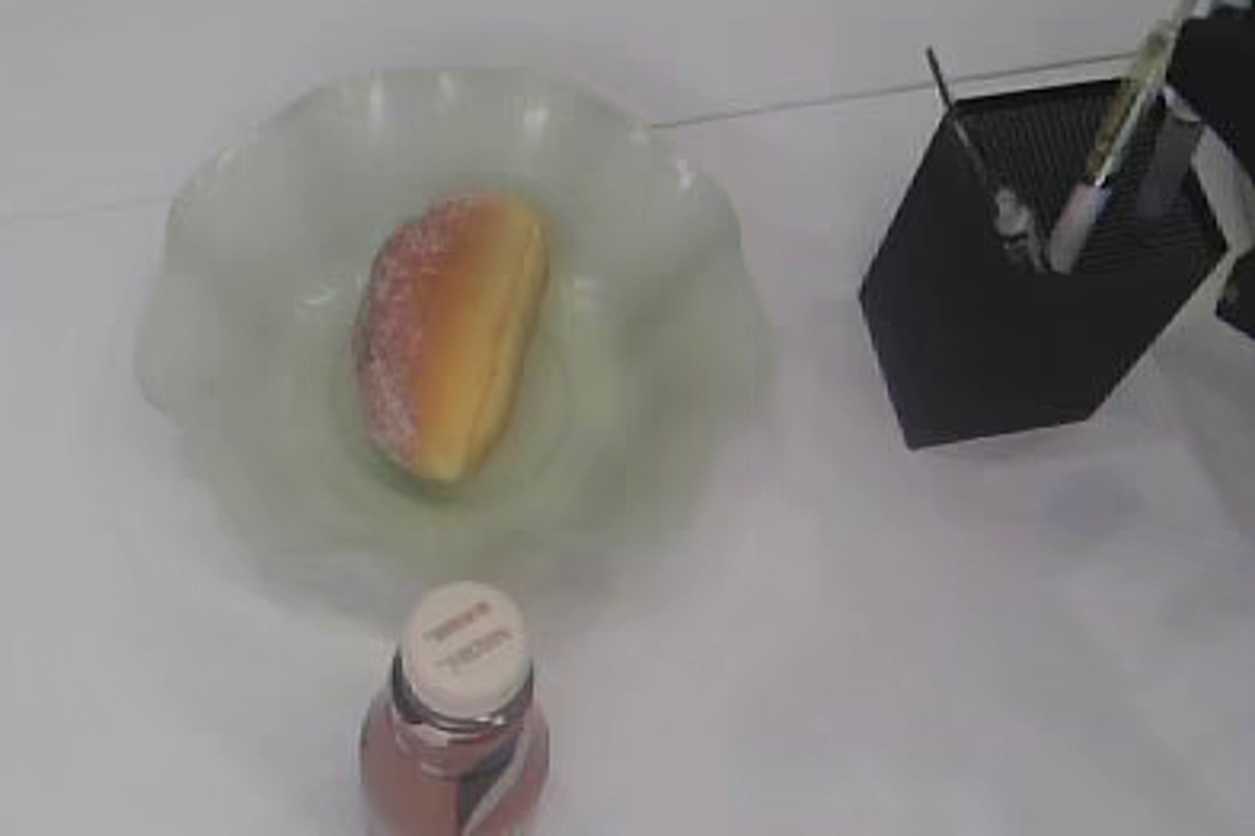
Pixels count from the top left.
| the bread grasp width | 2 in |
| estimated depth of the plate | 23 in |
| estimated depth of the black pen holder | 21 in |
